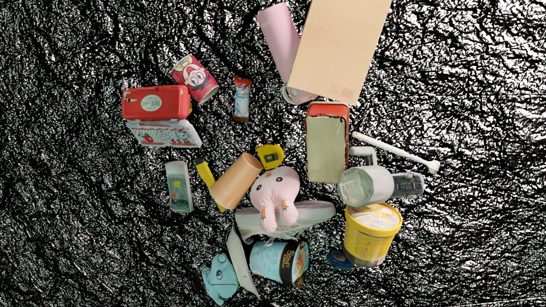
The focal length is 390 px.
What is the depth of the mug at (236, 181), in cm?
91.6
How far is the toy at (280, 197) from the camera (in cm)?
86.2
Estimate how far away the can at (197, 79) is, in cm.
86.8
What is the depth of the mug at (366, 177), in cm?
79.8
